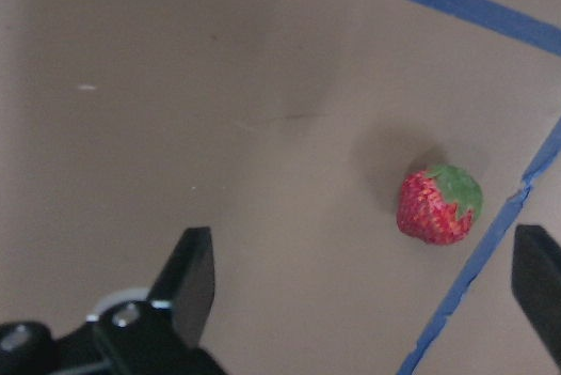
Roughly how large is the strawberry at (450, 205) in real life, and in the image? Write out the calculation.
Actual span ≈ 3.1 cm
Edges: (400, 198), (480, 210)
Apparent span = √((480 - 400)² + (210 - 198)²) = 81 px
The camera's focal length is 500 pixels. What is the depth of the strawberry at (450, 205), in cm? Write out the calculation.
Distance = focal length × actual span / apparent span = 500 × 3.1 / 81 = 19.1 cm
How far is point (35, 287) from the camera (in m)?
0.22
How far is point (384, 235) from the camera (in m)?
0.23
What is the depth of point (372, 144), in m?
0.20
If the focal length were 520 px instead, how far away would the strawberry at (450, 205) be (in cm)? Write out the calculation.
Distance = focal length × actual span / apparent span = 520 × 3.1 / 81 = 19.9 cm
